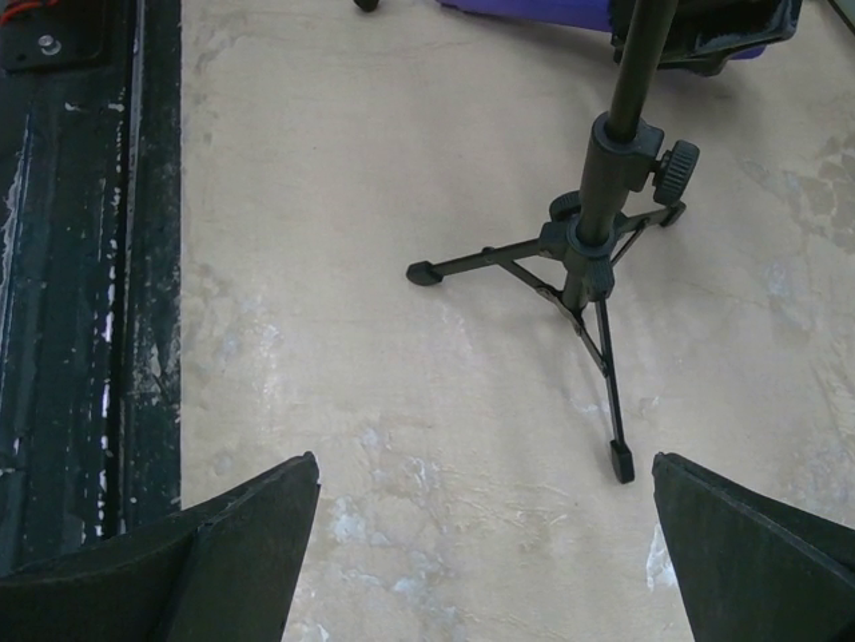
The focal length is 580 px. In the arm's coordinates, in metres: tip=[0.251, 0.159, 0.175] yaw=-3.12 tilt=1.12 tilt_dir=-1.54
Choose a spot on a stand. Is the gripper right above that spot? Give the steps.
Stand: at (599, 254)
Going straight down, the gripper lands at: (492, 518)
Error right in the image ≈ 0.047 m
Error up in the image ≈ 0.099 m
Image right, in the arm's axes = (cos(yaw), sin(yaw)) = (cos(-3.12), sin(-3.12)) = (-1.000, -0.022)
Image up, in the arm's axes = (-sin(yaw), cos(yaw)) = (0.022, -1.000)
Move = error right × image right + error up × image up = 0.047 × (-1.000, -0.022) + 0.099 × (0.022, -1.000) = (-0.045, -0.100) m
New position = tip + move = (0.251, 0.159) + (-0.045, -0.100) = (0.206, 0.059) m
Distance to move = √((-0.045)² + (-0.100)²) = 0.110 m
Lined up (within 0.02 m)? 0.110 ≥ 0.02, so no
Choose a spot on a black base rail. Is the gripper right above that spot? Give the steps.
Black base rail: at (51, 268)
Going straight down, the gripper lands at: (492, 518)
Error right in the image ≈ -0.273 m
Error up in the image ≈ 0.151 m
Image right, in the arm's axes = (cos(yaw), sin(yaw)) = (cos(-3.12), sin(-3.12)) = (-1.000, -0.022)
Image up, in the arm's axes = (-sin(yaw), cos(yaw)) = (0.022, -1.000)
Move = error right × image right + error up × image up = -0.273 × (-1.000, -0.022) + 0.151 × (0.022, -1.000) = (0.276, -0.145) m
New position = tip + move = (0.251, 0.159) + (0.276, -0.145) = (0.527, 0.014) m
Distance to move = √(0.276² + (-0.145)²) = 0.312 m
Lined up (within 0.02 m)? 0.312 ≥ 0.02, so no
